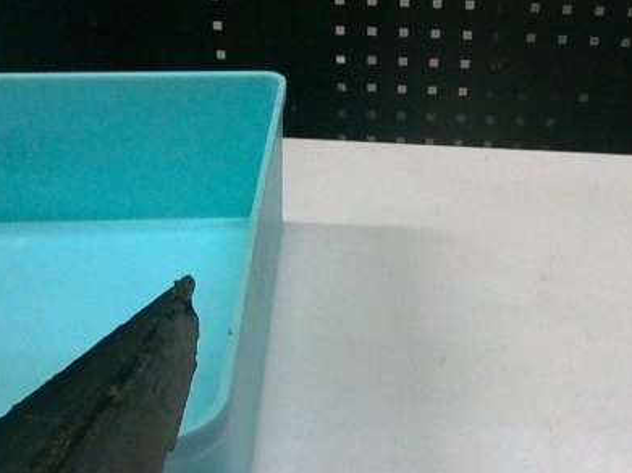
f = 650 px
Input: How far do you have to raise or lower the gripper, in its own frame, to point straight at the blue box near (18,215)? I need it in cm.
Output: down: 15.9
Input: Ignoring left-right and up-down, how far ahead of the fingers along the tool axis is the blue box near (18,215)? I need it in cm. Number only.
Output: 25.3
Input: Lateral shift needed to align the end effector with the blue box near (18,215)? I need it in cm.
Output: left: 25.6
